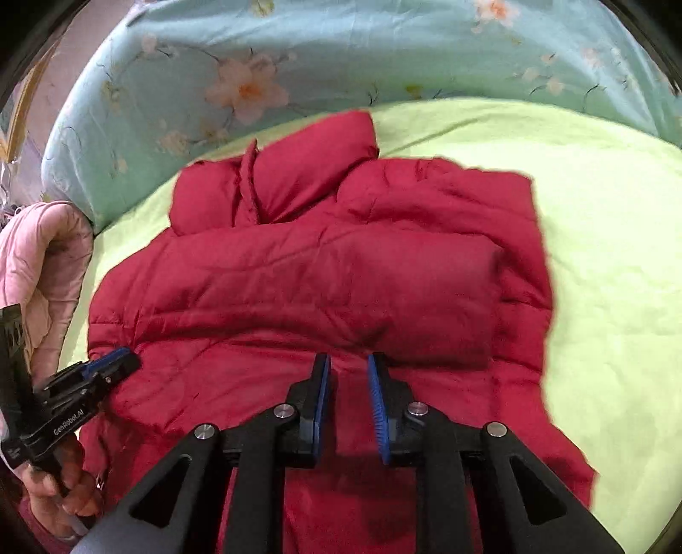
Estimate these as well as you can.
Check if the spot at (x=267, y=451) is closer to camera than the spot at (x=505, y=324). (yes/no) -> yes
distance camera the spot at (x=417, y=139)
Give it in cm. Use a full sentence. -> The distance between the lens and the spot at (x=417, y=139) is 24.2 cm.
From this vantage point, how far off is the spot at (x=540, y=215)? Give it in cm. Use a full sentence. -> The range from the camera to the spot at (x=540, y=215) is 16.2 cm.
Length of the straight line joining the spot at (x=540, y=215) and the spot at (x=253, y=155)? Give it in cm. Use a full sentence. -> The spot at (x=540, y=215) and the spot at (x=253, y=155) sit about 27.3 cm from each other.
How far off is the spot at (x=495, y=164) from the spot at (x=509, y=389)? Give it in cm. Use a full sentence. -> A straight line from the spot at (x=509, y=389) to the spot at (x=495, y=164) would be 20.5 cm long.
is the spot at (x=495, y=164) closer than 9.5 cm to the camera
(yes/no) -> no
Tell me how far into the scene the spot at (x=509, y=389) sits, measured from the camera. Give it in cm. Use a full sentence. -> Along the camera's viewing axis, the spot at (x=509, y=389) is 10.3 cm out.
What depth would a depth sensor at the camera report for the spot at (x=253, y=155)? Give it in cm. Use a full sentence. -> The camera sees the spot at (x=253, y=155) at a depth of 23.3 cm.
